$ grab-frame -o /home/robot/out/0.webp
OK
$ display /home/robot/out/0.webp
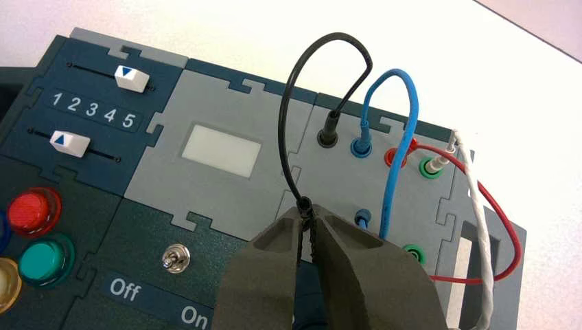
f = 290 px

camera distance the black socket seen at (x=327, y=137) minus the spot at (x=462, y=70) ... -0.10 meters
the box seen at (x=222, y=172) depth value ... 0.19 meters
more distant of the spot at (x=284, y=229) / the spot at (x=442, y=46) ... The spot at (x=442, y=46)
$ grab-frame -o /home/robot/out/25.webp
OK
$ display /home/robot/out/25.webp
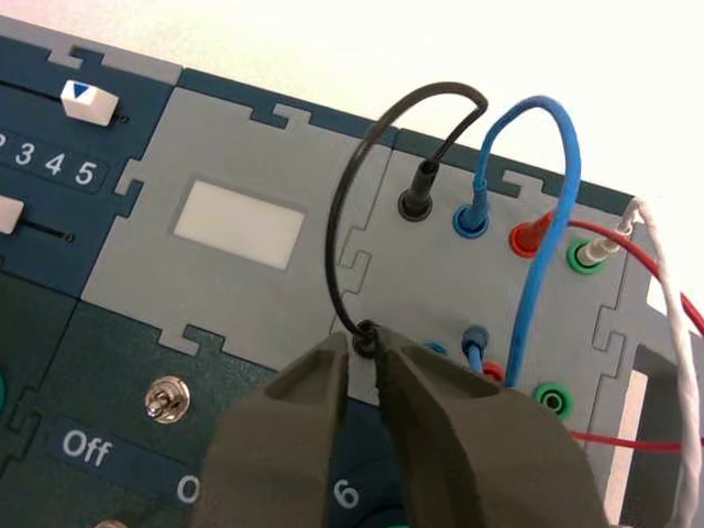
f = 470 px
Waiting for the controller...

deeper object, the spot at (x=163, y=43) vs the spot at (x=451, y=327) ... The spot at (x=163, y=43)
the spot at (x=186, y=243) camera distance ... 0.19 meters
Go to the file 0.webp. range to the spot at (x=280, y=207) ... 0.18 meters
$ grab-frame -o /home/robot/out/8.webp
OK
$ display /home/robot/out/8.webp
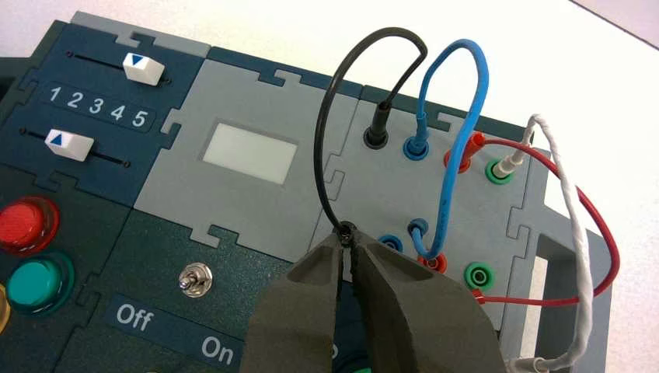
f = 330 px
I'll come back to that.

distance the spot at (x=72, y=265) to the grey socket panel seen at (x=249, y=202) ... 0.10 meters
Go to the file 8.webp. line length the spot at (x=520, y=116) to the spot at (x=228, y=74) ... 0.23 meters
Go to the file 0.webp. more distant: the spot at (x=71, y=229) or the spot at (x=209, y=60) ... The spot at (x=209, y=60)
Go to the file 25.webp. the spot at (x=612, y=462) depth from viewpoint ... 0.17 meters
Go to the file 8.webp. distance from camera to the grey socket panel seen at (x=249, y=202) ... 0.18 meters
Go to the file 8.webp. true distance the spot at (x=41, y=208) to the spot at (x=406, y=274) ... 0.20 meters
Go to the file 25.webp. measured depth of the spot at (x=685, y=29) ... 0.29 meters
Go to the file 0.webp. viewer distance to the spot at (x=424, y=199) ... 0.18 meters
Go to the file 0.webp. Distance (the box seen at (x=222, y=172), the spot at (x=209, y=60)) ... 0.17 meters
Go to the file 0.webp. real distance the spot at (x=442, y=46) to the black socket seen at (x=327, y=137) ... 0.20 meters
